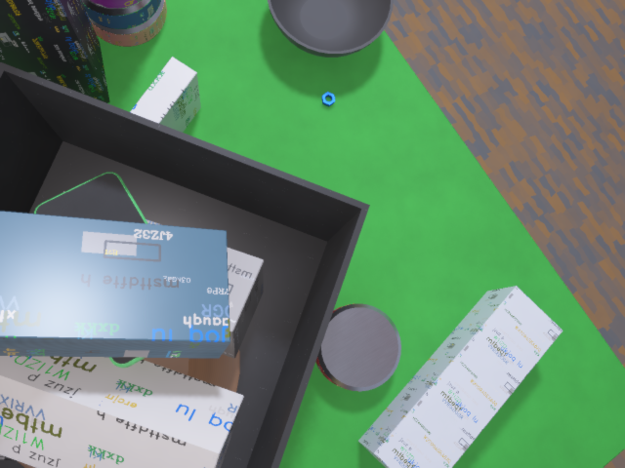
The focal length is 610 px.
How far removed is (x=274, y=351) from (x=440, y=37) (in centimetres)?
104.5

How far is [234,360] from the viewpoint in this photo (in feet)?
1.920

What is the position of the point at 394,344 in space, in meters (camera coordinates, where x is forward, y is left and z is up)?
(0.596, -0.080, -0.109)

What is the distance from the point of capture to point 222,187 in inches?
22.43

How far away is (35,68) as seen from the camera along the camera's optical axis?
0.531 m

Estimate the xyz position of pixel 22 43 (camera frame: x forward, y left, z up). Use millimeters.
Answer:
(487, 233, 153)

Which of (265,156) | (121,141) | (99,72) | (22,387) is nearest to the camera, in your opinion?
(22,387)

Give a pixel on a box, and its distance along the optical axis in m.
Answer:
[171, 97], 0.553 m

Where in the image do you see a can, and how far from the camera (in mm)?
(359,348), 591 mm

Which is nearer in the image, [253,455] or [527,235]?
[253,455]

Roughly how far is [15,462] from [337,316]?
32.9 centimetres

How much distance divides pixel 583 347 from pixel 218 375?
1.292 ft

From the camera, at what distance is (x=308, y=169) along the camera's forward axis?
0.651 m

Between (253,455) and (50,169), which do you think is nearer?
(253,455)

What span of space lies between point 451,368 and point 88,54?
438 millimetres

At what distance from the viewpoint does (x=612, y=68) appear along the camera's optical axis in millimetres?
1463

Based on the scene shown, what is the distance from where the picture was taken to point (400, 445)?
1.798 ft

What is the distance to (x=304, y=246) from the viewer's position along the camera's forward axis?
633 mm

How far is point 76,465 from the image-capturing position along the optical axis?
1.472 ft
